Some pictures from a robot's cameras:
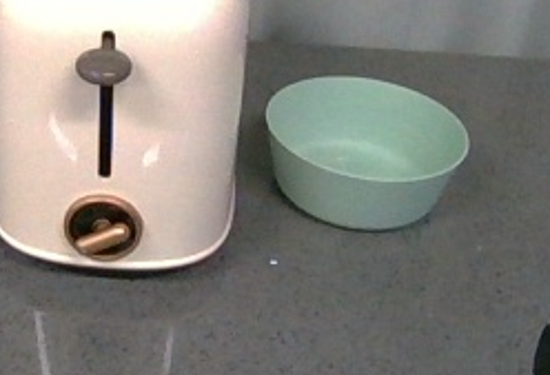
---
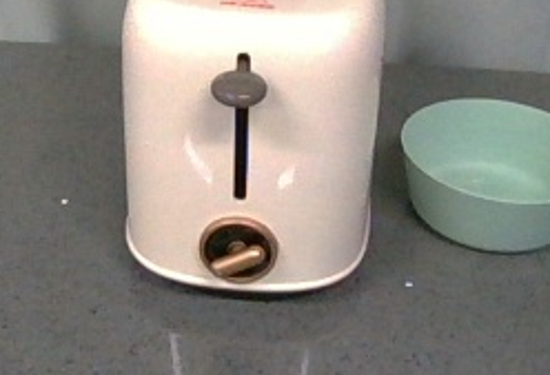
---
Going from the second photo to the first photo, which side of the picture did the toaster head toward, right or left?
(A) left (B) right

(A)

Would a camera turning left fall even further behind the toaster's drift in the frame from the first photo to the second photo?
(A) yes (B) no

(A)

